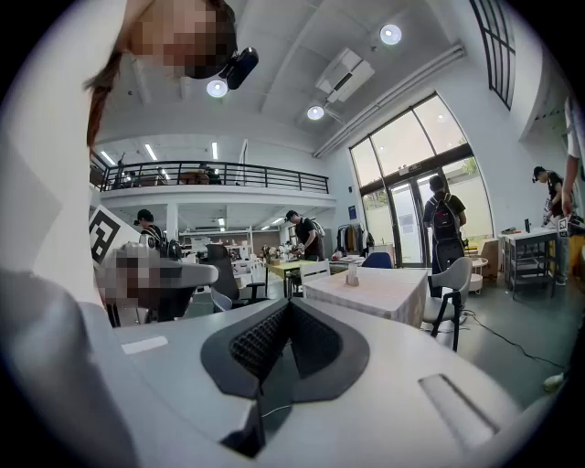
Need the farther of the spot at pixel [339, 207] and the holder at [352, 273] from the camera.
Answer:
The spot at pixel [339, 207] is farther.
